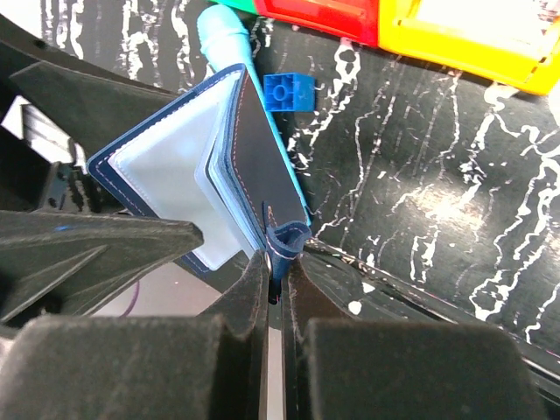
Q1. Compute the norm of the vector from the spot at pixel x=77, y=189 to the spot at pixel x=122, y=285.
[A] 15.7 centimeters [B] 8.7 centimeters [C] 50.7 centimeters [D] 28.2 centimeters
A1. B

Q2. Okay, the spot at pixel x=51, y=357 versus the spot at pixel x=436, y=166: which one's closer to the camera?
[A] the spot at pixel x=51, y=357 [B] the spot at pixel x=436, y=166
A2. A

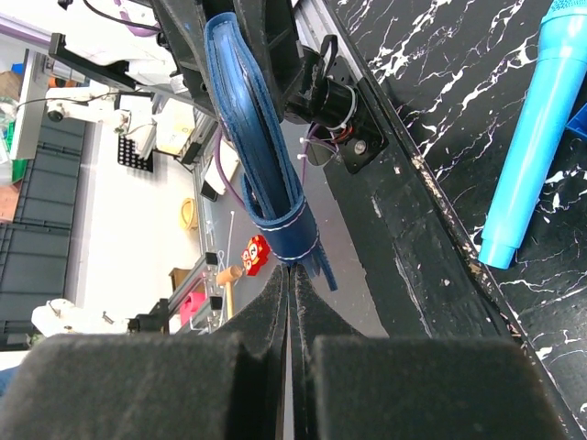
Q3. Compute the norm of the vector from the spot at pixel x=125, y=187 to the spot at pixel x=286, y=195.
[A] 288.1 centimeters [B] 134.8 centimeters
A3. A

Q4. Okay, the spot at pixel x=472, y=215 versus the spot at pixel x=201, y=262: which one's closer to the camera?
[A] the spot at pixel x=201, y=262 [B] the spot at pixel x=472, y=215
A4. B

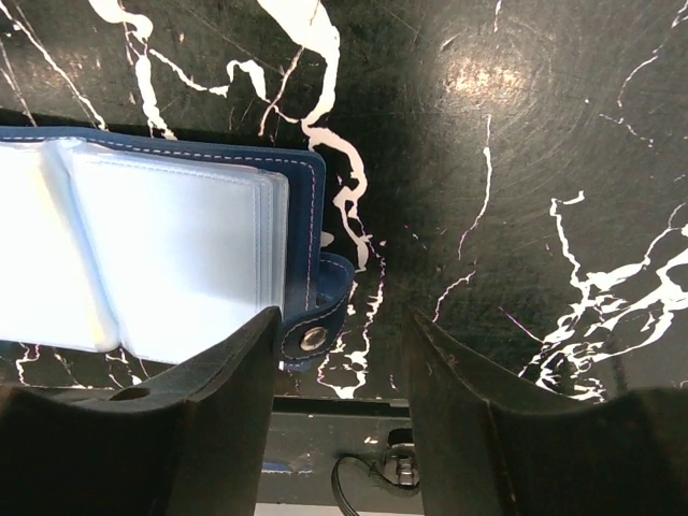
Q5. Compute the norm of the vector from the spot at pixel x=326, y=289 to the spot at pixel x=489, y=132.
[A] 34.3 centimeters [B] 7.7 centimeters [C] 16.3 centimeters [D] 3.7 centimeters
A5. B

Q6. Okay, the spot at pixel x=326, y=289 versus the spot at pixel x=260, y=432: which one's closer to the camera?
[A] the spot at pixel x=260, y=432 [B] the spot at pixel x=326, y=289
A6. A

